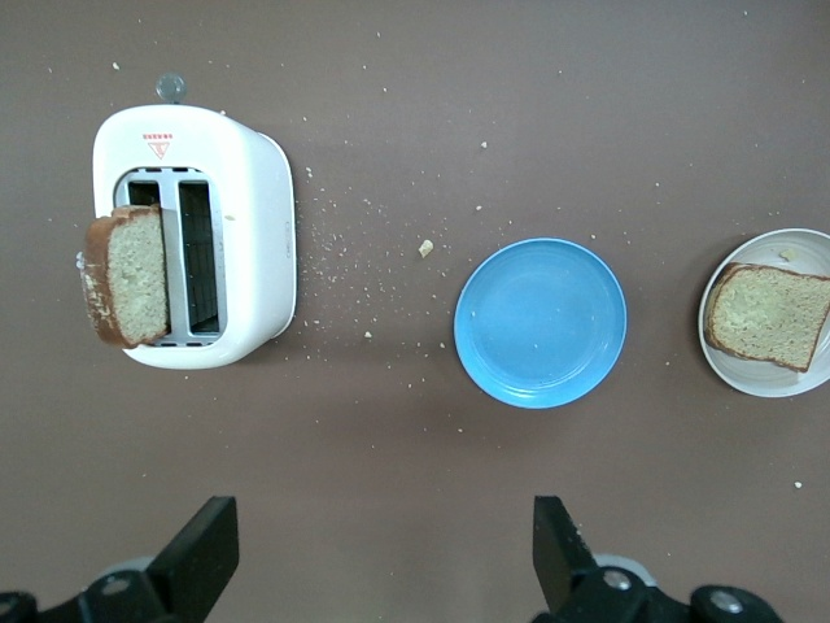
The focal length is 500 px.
quick check: the toaster or the blue plate closer to cam?
the toaster

narrower than 0.11 meters, the blue plate? Yes or no?
no

